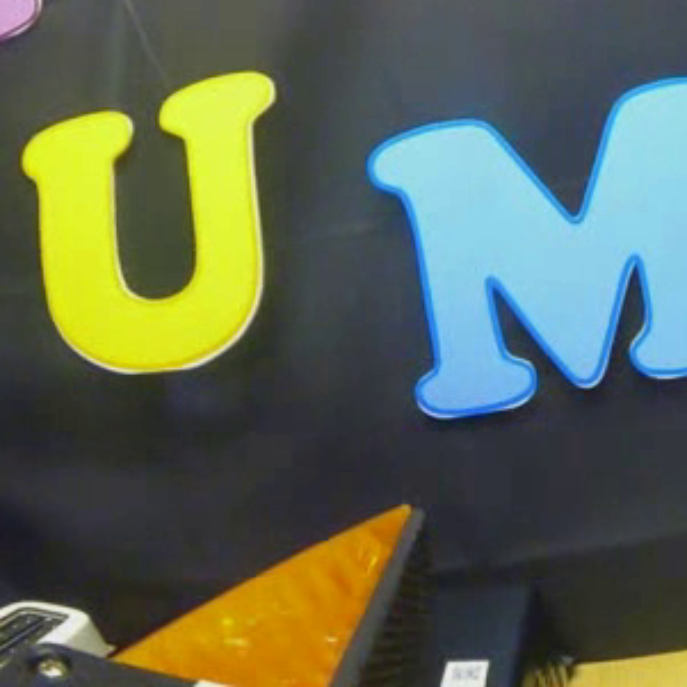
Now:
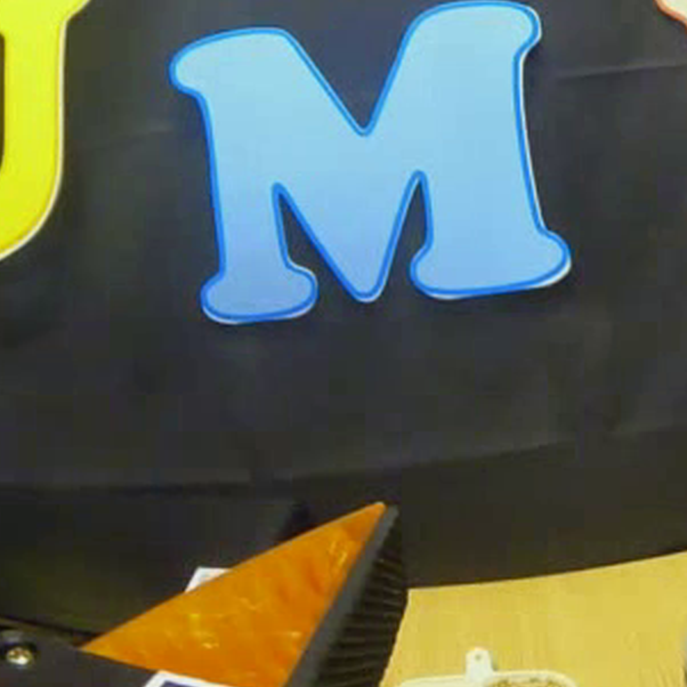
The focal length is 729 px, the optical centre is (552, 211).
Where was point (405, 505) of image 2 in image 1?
[631, 581]
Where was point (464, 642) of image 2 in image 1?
out of view
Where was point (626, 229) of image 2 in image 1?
out of view
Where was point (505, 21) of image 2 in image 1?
out of view
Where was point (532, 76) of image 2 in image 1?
out of view
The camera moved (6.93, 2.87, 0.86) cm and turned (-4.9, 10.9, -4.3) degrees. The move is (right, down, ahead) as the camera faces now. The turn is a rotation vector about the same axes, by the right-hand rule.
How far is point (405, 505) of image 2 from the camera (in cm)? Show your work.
Match in image 1: (631, 581)
Lens distortion: too large to triangulate
Depth by eye ~ 64.7 cm
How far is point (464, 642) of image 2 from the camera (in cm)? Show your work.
Match in image 1: out of view, so can't triangulate
Depth by eye ~ 55.6 cm
